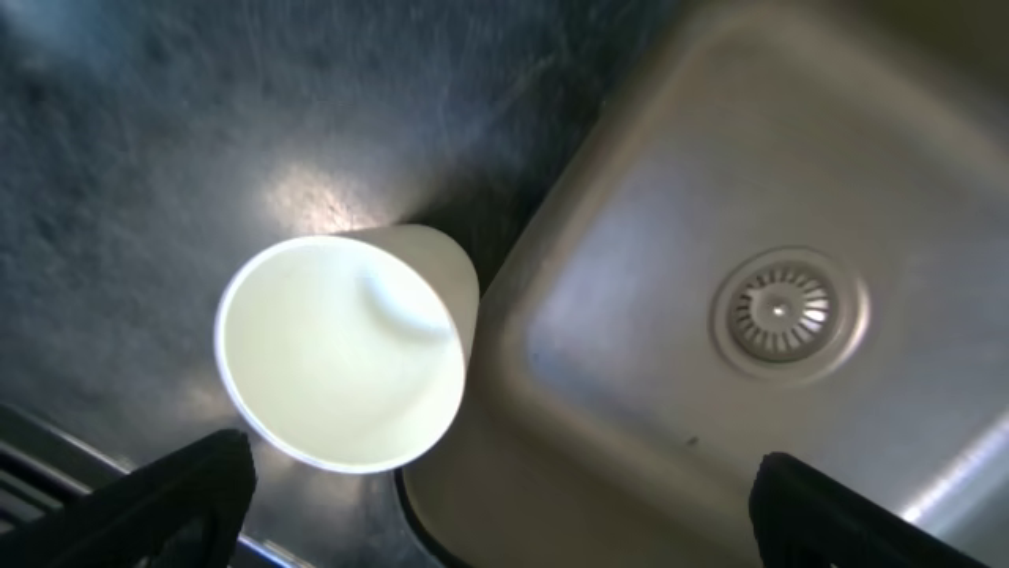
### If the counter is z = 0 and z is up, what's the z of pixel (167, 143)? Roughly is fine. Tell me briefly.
Measured up from the counter, pixel (167, 143) is at 0 cm.

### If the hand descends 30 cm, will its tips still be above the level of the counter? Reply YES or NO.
NO

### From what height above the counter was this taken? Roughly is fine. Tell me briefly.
The camera is 22 cm above the counter.

